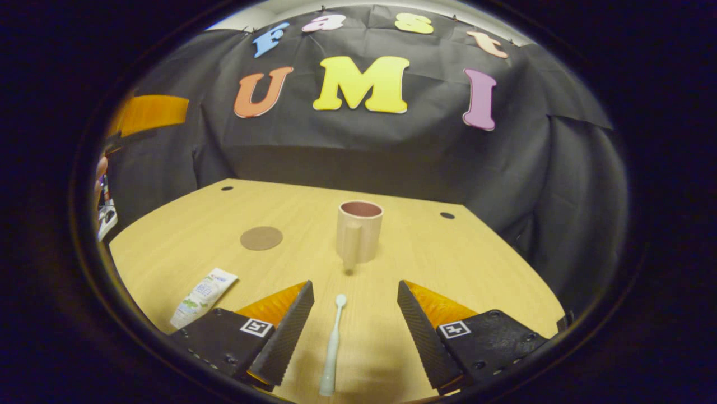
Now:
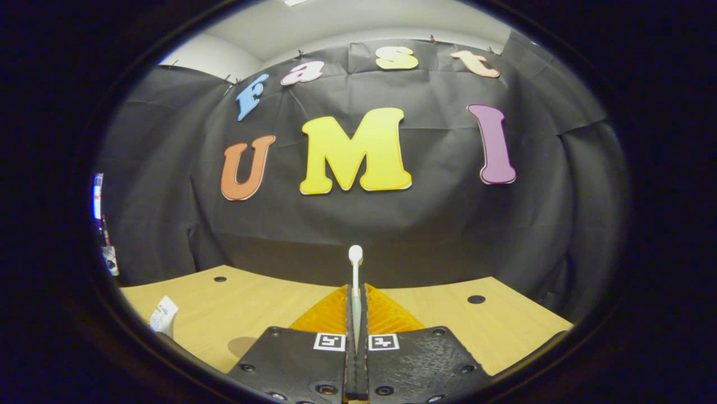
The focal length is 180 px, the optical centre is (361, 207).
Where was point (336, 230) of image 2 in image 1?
[341, 136]
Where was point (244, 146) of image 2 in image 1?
[261, 75]
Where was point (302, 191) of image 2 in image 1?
[315, 106]
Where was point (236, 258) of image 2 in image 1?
[241, 170]
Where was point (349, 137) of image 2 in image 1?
[361, 72]
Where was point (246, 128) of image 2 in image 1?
[263, 63]
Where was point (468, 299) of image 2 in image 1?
[441, 214]
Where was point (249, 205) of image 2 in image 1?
[262, 119]
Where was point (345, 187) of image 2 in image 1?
[352, 106]
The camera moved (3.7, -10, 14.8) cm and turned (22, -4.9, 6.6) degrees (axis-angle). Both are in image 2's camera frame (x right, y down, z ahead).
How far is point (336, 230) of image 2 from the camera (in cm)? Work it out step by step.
Same point in image 1: (341, 136)
Lens distortion: too large to triangulate
Depth ≈ 54.8 cm
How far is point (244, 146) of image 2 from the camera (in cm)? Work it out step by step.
Same point in image 1: (261, 75)
Lens distortion: too large to triangulate
Depth ≈ 64.3 cm
